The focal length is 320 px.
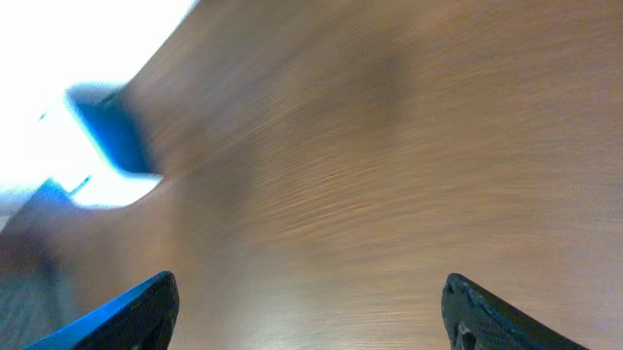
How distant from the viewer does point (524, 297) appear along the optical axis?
179mm

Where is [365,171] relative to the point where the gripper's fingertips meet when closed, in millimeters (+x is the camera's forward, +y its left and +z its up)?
(133, -41, 37)

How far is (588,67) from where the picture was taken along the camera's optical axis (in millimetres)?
153

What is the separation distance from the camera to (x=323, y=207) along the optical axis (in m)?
0.253

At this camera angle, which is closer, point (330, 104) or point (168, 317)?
point (168, 317)

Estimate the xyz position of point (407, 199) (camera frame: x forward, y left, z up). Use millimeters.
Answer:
(213, -66, -17)

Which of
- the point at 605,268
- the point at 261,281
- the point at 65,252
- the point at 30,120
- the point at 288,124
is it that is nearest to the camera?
the point at 605,268

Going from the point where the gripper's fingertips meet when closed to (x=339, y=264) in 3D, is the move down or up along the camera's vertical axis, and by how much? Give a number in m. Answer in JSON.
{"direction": "down", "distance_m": 0.037}

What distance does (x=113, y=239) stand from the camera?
48.8 cm

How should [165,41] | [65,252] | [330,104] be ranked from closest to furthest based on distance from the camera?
[330,104] < [165,41] < [65,252]

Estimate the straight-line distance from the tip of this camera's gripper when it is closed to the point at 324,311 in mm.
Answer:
188

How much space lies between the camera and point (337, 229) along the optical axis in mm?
248

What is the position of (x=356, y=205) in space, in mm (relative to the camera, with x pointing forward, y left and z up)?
(235, -36, -24)

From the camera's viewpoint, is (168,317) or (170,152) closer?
(168,317)

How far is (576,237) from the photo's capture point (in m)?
0.163

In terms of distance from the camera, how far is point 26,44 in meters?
0.301

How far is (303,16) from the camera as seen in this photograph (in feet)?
0.799

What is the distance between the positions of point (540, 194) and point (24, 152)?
2.225 ft

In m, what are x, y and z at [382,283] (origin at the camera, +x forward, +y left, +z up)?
(0.230, -0.054, -0.080)

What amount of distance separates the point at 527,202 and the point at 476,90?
6.9 centimetres

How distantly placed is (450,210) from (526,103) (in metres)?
0.073

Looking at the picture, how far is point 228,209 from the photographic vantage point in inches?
12.63

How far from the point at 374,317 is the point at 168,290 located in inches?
7.38

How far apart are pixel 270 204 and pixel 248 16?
16.8 cm

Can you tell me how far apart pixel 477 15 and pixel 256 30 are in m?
0.173

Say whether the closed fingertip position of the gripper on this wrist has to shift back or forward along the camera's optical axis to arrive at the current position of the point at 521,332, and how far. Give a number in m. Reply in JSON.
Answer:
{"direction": "back", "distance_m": 0.033}

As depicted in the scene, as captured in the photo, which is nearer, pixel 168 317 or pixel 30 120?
pixel 168 317
